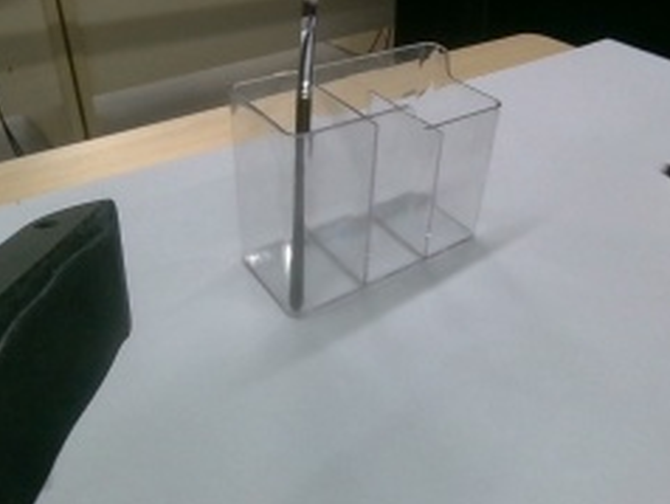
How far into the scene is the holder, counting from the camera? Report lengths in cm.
27.7 cm
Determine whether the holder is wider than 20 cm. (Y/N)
N
